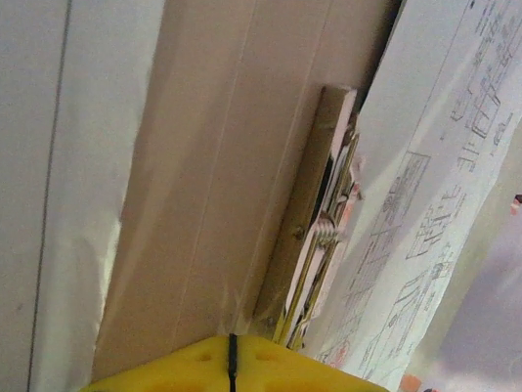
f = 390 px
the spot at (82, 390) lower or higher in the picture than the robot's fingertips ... lower
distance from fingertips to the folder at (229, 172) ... 5 cm
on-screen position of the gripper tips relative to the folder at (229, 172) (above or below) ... below
